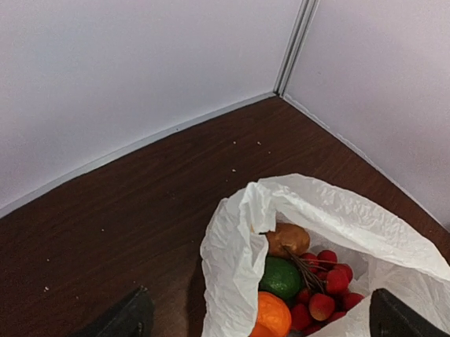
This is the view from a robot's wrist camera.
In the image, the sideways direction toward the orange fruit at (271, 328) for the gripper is right.
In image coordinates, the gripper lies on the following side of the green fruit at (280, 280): left.
